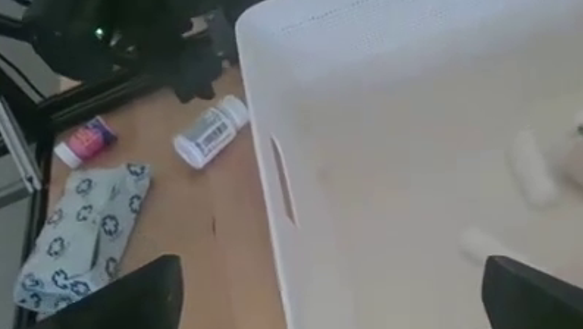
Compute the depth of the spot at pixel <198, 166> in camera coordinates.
It's roughly 59.8 centimetres from the lens.
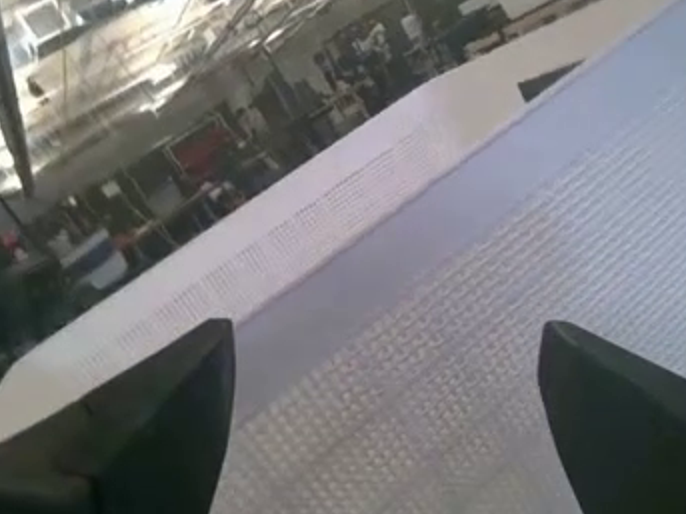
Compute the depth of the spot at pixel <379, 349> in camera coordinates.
It's roughly 20.0 centimetres from the lens.
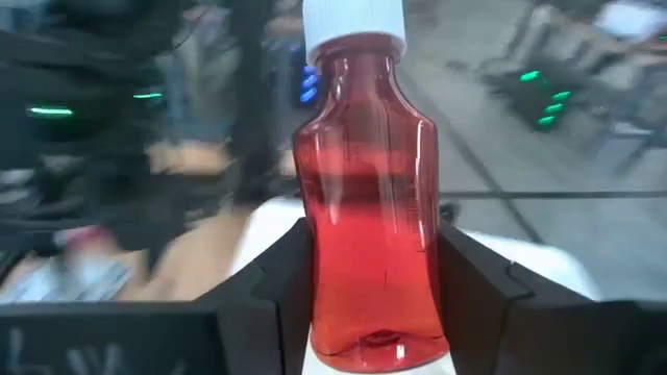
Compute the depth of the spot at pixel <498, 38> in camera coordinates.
It's roughly 356.3 centimetres from the lens.
